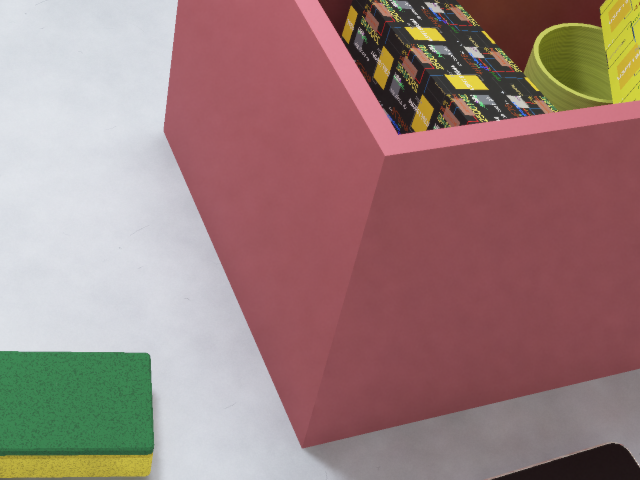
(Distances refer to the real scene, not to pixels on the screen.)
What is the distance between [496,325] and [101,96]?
0.337m

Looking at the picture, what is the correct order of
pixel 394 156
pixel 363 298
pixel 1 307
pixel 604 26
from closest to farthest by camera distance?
pixel 394 156 → pixel 363 298 → pixel 1 307 → pixel 604 26

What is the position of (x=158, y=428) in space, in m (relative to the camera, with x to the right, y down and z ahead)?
(-0.087, 0.102, 0.694)

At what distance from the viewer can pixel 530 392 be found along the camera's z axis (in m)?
0.752

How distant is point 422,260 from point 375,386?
99mm

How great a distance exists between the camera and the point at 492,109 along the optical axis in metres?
0.703

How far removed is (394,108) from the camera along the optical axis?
75.5 cm

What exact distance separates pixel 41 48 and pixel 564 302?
1.367ft

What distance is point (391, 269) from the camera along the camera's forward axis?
60.7 cm

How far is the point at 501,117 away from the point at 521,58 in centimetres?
23.4

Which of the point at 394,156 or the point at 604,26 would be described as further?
the point at 604,26

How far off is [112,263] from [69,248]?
0.028 metres

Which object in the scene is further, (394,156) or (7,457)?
(7,457)

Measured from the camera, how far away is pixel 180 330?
2.435 ft

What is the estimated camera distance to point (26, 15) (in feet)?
2.996

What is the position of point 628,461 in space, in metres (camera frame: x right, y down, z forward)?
(0.173, 0.125, 0.722)

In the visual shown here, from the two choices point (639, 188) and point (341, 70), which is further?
point (639, 188)

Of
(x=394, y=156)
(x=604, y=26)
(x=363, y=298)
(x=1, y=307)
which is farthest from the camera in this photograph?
(x=604, y=26)

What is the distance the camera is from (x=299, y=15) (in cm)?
60.6

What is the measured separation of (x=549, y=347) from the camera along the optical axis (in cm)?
72.1

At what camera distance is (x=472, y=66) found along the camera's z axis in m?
0.741

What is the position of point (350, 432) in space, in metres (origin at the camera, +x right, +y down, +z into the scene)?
(0.017, 0.106, 0.707)

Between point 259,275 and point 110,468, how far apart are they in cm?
13.6
